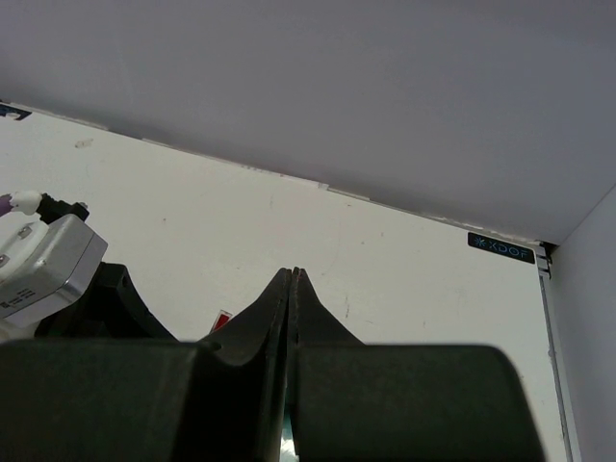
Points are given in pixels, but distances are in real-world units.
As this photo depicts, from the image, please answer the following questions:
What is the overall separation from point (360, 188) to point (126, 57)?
1.514 ft

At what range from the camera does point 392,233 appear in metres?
0.62

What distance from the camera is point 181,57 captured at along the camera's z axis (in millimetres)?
605

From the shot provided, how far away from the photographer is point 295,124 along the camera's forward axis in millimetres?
634

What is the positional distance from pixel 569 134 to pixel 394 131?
0.24 m

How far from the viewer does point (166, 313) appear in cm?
48.8

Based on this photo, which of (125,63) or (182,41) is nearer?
(182,41)

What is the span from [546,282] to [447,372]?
2.210 ft

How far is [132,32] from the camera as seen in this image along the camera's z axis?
599 millimetres

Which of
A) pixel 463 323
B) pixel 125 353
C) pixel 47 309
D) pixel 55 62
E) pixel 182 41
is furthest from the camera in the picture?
pixel 55 62

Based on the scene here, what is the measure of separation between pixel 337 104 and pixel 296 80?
0.07 m

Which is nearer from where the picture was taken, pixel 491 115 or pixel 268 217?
pixel 491 115

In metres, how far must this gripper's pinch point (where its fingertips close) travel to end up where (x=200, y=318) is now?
0.38

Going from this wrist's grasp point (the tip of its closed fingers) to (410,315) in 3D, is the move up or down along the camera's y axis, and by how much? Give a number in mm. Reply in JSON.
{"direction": "down", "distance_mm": 92}

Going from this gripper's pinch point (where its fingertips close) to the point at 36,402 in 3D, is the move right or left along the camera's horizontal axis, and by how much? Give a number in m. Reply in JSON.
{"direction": "left", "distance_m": 0.016}

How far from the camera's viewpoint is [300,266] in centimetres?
56.1

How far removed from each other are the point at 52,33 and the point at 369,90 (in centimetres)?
55.5

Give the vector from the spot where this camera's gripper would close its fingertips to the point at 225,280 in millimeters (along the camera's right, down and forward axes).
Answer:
(-110, 45, 381)

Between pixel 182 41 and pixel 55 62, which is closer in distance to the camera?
pixel 182 41

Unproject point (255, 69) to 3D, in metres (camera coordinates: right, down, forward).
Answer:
(-0.082, -0.260, 0.584)

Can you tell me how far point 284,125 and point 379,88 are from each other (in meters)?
0.17

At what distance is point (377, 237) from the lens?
613 millimetres

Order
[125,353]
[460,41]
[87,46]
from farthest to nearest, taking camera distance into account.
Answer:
[87,46] → [460,41] → [125,353]

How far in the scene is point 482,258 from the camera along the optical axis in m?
0.60

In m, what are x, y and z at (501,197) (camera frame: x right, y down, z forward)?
(0.319, -0.064, 0.617)

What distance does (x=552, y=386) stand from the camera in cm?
47.0

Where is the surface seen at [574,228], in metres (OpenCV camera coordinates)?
(0.438, -0.013, 0.615)
